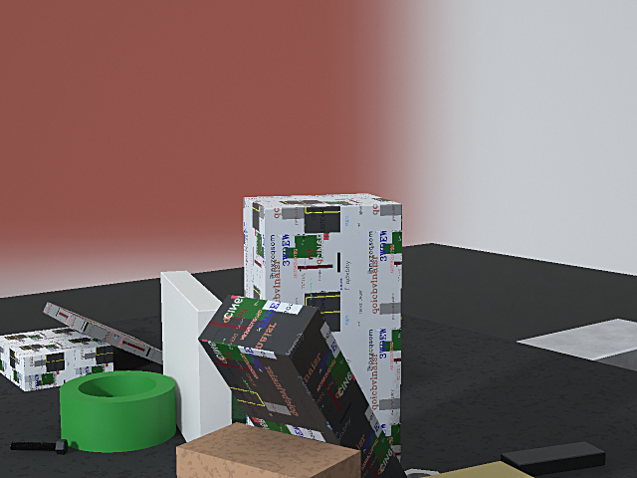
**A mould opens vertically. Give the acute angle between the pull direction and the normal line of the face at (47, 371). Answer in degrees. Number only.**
90

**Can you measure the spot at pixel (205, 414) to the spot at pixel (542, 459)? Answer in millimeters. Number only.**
299

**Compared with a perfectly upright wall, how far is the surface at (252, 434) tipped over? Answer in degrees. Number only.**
90

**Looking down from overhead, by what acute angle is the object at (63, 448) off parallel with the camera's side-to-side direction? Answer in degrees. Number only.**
4

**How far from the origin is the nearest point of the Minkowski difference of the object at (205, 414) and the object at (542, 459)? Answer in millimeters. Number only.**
240

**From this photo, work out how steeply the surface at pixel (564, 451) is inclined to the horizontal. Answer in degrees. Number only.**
0

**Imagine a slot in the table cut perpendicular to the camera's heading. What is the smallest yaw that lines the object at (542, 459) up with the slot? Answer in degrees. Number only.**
21

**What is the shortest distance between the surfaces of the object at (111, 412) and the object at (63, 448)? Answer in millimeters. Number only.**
8

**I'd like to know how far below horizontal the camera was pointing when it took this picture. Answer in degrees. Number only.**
8

